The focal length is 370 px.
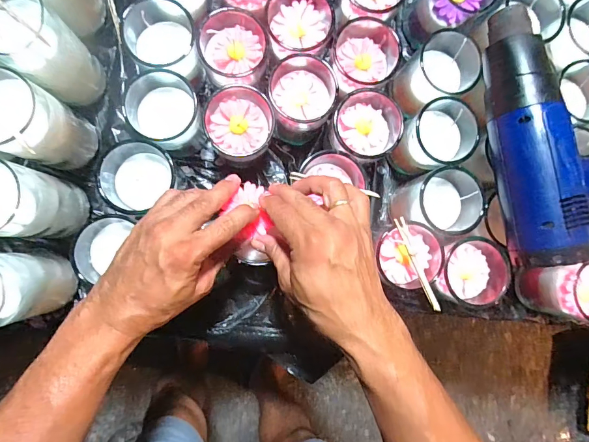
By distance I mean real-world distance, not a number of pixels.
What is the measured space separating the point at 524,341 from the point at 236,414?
3.220 ft

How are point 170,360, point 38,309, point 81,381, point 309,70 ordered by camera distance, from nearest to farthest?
1. point 81,381
2. point 38,309
3. point 309,70
4. point 170,360

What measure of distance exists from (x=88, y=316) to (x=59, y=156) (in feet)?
0.641

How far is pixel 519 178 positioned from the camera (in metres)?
0.344

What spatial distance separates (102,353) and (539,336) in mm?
1406

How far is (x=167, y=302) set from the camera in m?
0.285

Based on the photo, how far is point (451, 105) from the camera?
1.334ft

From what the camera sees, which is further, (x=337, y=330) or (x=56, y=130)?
(x=56, y=130)

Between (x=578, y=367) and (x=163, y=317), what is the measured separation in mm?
1446

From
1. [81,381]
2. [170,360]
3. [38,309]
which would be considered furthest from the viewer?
[170,360]

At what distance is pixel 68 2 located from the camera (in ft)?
1.224

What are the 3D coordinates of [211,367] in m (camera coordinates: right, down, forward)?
(-0.251, 0.442, 1.104)

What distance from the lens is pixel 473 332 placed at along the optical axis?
1.191 m

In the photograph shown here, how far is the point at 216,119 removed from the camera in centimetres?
38.1

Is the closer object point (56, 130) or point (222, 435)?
point (56, 130)

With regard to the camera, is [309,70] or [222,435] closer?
[309,70]

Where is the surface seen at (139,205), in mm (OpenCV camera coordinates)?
(-160, -16, 377)

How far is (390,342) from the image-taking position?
28.4 cm

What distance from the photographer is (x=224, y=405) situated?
3.660 feet

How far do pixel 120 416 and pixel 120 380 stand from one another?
10.9 cm

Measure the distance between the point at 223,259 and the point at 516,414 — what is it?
4.420 feet

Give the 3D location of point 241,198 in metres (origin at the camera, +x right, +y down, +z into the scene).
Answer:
(-0.051, -0.022, 0.352)

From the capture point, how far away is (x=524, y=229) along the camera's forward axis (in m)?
0.341
